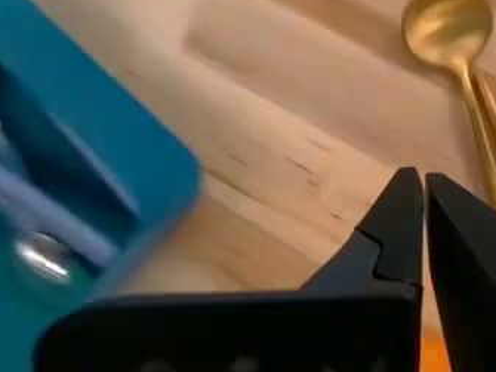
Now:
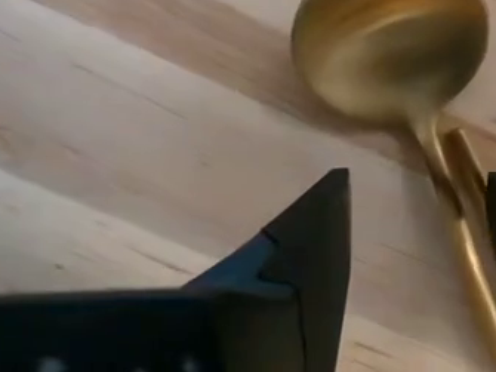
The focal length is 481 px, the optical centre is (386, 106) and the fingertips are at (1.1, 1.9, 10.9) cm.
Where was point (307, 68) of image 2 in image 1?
[408, 38]
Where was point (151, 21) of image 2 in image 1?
[338, 16]
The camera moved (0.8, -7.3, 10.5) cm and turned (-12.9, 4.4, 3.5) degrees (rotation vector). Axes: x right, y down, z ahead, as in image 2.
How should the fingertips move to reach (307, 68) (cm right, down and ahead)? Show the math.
Match in image 1: (408, 38)
Lens distortion: small
Without the rotation = (408, 38) rotated by (12.9, -4.4, -3.5) degrees = (363, -78)
Parallax in y = -78 - 68 = -146 px
Pixels from centre = -78 - 106 = -184 px
Depth = (focal length × move down - pixels from centre × move ahead) / parallax = (481 × (-7.3) - (-184) × 10.5) / (-146) = (-3511.3 - (-1932)) / (-146) = -1579.3 / (-146) = 10.8 cm
Right of the camera = (x - centre x) × depth / focal length = (307 - 386) × 10.8 / 481 = -1.8 cm
Down from the camera = (y - centre y) × depth / focal length = (68 - 106) × 10.8 / 481 = -0.9 cm
From the fingertips = (right, down, depth) - fingertips = (-1.8, -0.9, 10.8) - (1.1, 1.9, 10.9) = (-2.9, -2.8, -0.1) cm
Between the fingers? no
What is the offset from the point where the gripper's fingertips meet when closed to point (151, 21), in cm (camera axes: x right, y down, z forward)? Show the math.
Match in image 1: (338, 16)
Lens distortion: small
Without the rotation = (338, 16) rotated by (12.9, -4.4, -3.5) degrees = (286, -100)
Parallax in x = 286 - 151 = 135 px
Pixels from centre = 286 - 386 = -100 px
Depth = (focal length × move right - pixels from centre × move ahead) / parallax = (481 × 0.8 - (-100) × 10.5) / 135 = (384.8 - (-1050)) / 135 = 1434.8 / 135 = 10.6 cm
Right of the camera = (x - centre x) × depth / focal length = (151 - 386) × 10.6 / 481 = -5.2 cm
Down from the camera = (y - centre y) × depth / focal length = (21 - 106) × 10.6 / 481 = -1.9 cm
From the fingertips = (right, down, depth) - fingertips = (-5.2, -1.9, 10.6) - (1.1, 1.9, 10.9) = (-6.3, -3.8, -0.3) cm
Between the fingers? no
